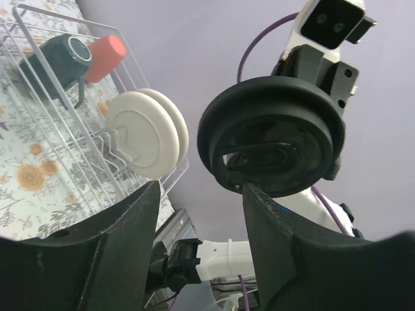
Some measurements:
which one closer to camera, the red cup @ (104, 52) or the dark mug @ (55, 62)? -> the dark mug
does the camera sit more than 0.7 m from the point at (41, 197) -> no
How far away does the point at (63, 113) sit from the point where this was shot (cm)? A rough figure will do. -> about 53 cm
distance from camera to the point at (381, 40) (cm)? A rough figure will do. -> about 59 cm
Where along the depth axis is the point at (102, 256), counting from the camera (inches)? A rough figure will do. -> about 3 in
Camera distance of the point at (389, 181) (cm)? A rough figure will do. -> about 66 cm
